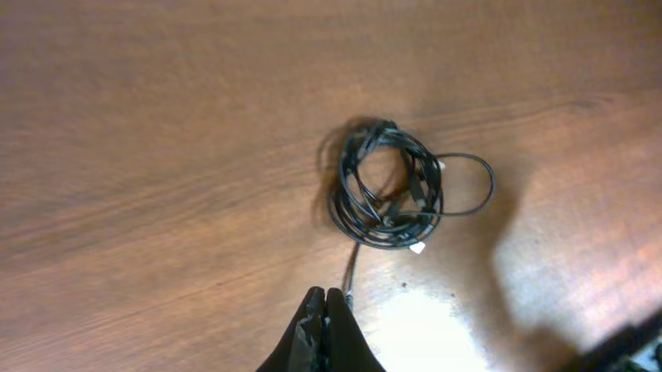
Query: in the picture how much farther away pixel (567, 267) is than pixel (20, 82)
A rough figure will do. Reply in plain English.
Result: Depth difference is 182 millimetres.
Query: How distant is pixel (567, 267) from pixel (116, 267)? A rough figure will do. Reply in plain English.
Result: About 512 millimetres, straight-line.
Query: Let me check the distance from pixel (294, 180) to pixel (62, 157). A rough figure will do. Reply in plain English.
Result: I get 185 millimetres.
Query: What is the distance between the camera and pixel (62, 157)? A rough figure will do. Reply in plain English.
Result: Approximately 258 millimetres.
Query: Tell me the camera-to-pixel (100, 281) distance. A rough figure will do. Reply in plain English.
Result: Looks like 258 millimetres.
